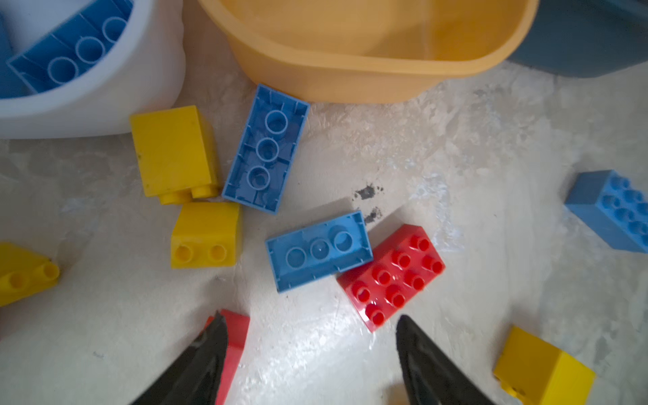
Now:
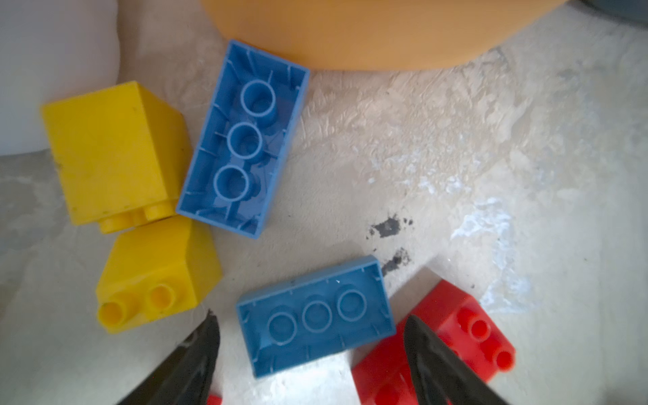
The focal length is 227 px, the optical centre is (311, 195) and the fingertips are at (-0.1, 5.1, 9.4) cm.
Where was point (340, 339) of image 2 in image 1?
[336, 265]
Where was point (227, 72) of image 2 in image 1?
[256, 104]
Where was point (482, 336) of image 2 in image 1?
[425, 250]
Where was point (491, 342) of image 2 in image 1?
[430, 256]
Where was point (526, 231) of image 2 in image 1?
[457, 196]
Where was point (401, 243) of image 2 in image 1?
[375, 204]
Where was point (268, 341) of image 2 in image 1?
[286, 268]
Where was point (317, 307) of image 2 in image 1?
[320, 243]
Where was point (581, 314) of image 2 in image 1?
[493, 252]
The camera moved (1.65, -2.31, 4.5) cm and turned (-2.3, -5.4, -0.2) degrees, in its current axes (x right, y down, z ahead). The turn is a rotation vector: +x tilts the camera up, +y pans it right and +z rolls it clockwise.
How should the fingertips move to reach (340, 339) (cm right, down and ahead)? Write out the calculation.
Match in image 1: (336, 265)
Lens distortion: small
With the camera's turn undone = (336, 265) rotated by (2.3, 5.4, 0.2) degrees = (357, 256)
Shift in y = 256 − 339 = -83 px
Pixels from centre = 256 − 195 = 61 px
Depth = (focal length × move down − pixels from centre × move ahead) ÷ shift = (227 × (-2.31) − 61 × 4.5) ÷ (-83) = (-524.37 − 274.5) ÷ (-83) = -798.87 ÷ (-83) = 9.6 cm
Right of the camera ≈ 1.2 cm
Down from the camera ≈ 5.7 cm
From the fingertips = (right, down, depth) − fingertips = (1.2, 5.7, 9.6) − (-0.1, 5.1, 9.4) = (1.3, 0.6, 0.2) cm
Would the fingertips close on that exact spot? yes
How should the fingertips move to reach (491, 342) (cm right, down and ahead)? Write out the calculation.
Match in image 1: (430, 256)
Lens distortion: small
With the camera's turn undone = (430, 256) rotated by (2.3, 5.4, 0.2) degrees = (457, 250)
Shift in y = 250 − 342 = -92 px
Pixels from centre = 250 − 195 = 55 px
Depth = (focal length × move down − pixels from centre × move ahead) ÷ shift = (227 × (-2.31) − 55 × 4.5) ÷ (-92) = (-524.37 − 247.5) ÷ (-92) = -771.87 ÷ (-92) = 8.4 cm
Right of the camera ≈ 6.7 cm
Down from the camera ≈ 5.1 cm
From the fingertips = (right, down, depth) − fingertips = (6.7, 5.1, 8.4) − (-0.1, 5.1, 9.4) = (6.8, 0.0, -1.0) cm
Would the fingertips close on that exact spot? no
